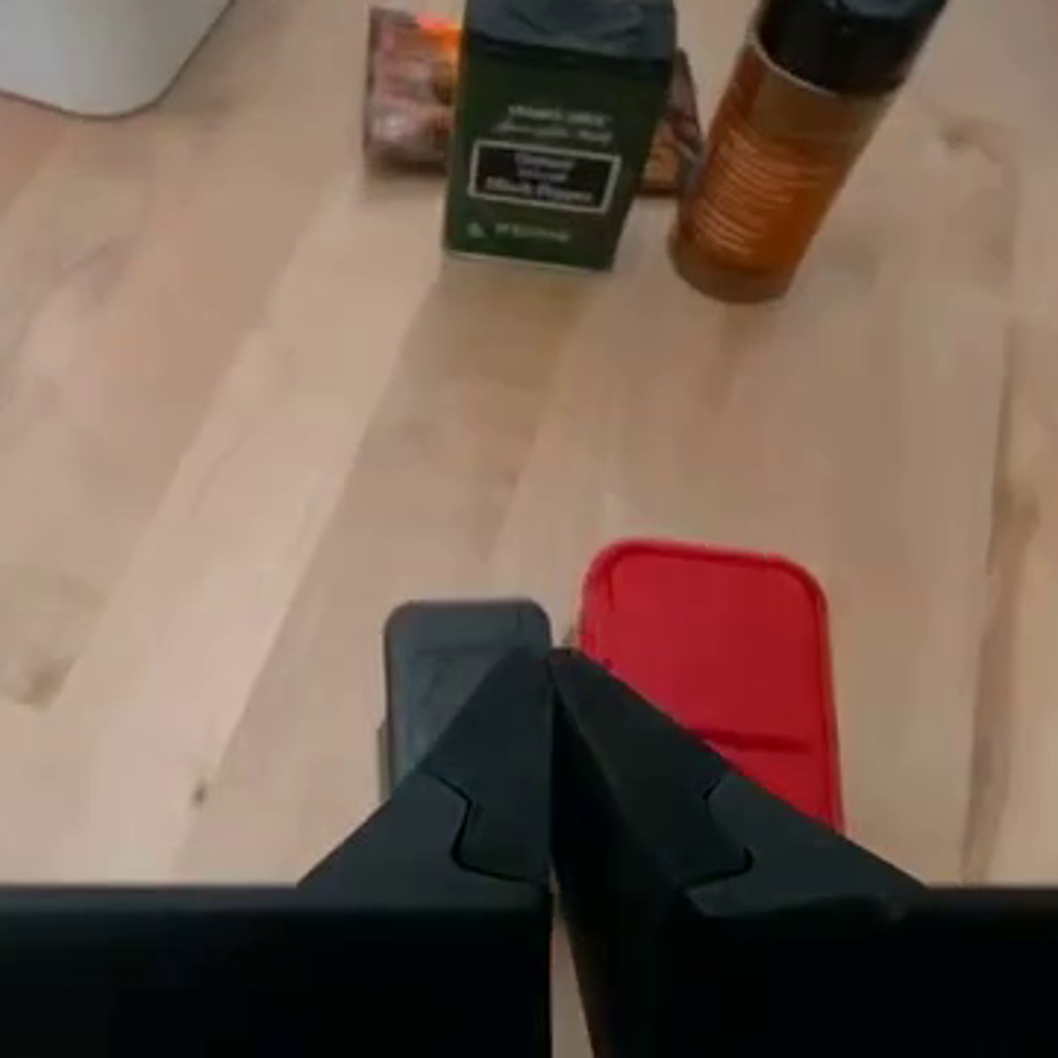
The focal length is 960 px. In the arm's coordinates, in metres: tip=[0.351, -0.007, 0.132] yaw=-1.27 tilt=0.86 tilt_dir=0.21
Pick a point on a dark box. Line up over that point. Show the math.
Dark box: pixel (462, 653)
Spot straight below the gripper: (430, 891)
Offset right in the image ~ -0.002 m
Offset up in the image ~ 0.029 m
Image right, in the arm's axes = (cos(yaw), sin(yaw)) = (cos(-1.27), sin(-1.27)) = (0.296, -0.955)
Image up, in the arm's axes = (-sin(yaw), cos(yaw)) = (0.955, 0.296)
Move = offset right * image right + offset up * image up = -0.002 * (0.296, -0.955) + 0.029 * (0.955, 0.296) = (0.027, 0.010) m
New position = tip + move = (0.351, -0.007) + (0.027, 0.010) = (0.378, 0.003) m
Distance to move = sqrt(0.027**2 + 0.010**2) = 0.029 m
Already lined up (within 0.02 m)? 0.029 >= 0.02, so no
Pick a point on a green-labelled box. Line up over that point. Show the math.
Green-labelled box: pixel (536, 133)
Spot straight below the gripper: (430, 891)
Offset right in the image ~ 0.023 m
Offset up in the image ~ 0.196 m
Image right, in the arm's axes = (cos(yaw), sin(yaw)) = (cos(-1.27), sin(-1.27)) = (0.296, -0.955)
Image up, in the arm's axes = (-sin(yaw), cos(yaw)) = (0.955, 0.296)
Move = offset right * image right + offset up * image up = 0.023 * (0.296, -0.955) + 0.196 * (0.955, 0.296) = (0.194, 0.036) m
New position = tip + move = (0.351, -0.007) + (0.194, 0.036) = (0.545, 0.029) m
Distance to move = sqrt(0.194**2 + 0.036**2) = 0.197 m
Already lined up (within 0.02 m)? 0.197 >= 0.02, so no
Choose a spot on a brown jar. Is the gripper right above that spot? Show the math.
Brown jar: pixel (783, 148)
Spot straight below the gripper: (430, 891)
Offset right in the image ~ 0.091 m
Offset up in the image ~ 0.186 m
Image right, in the arm's axes = (cos(yaw), sin(yaw)) = (cos(-1.27), sin(-1.27)) = (0.296, -0.955)
Image up, in the arm's axes = (-sin(yaw), cos(yaw)) = (0.955, 0.296)
Move = offset right * image right + offset up * image up = 0.091 * (0.296, -0.955) + 0.186 * (0.955, 0.296) = (0.205, -0.032) m
New position = tip + move = (0.351, -0.007) + (0.205, -0.032) = (0.556, -0.039) m
Distance to move = sqrt(0.205**2 + (-0.032)**2) = 0.207 m
Lined up (within 0.02 m)? 0.207 >= 0.02, so no
